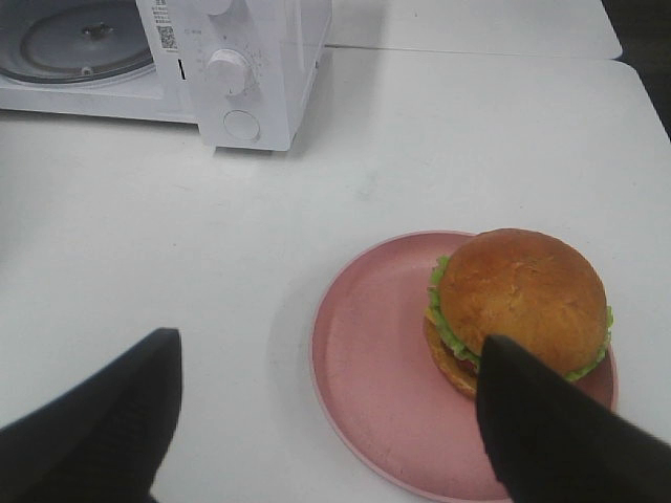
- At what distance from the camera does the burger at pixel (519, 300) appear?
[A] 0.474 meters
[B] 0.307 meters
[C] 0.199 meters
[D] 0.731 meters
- B
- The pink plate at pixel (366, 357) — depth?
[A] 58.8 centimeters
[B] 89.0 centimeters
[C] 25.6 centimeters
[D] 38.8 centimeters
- D
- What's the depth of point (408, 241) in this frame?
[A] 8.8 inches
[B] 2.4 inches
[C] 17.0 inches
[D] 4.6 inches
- C
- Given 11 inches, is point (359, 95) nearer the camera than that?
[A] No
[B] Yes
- A
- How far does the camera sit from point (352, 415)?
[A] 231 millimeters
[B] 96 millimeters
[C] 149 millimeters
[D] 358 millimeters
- D
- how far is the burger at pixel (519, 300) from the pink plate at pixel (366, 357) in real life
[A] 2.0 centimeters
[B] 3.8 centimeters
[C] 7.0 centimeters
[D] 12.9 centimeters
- D
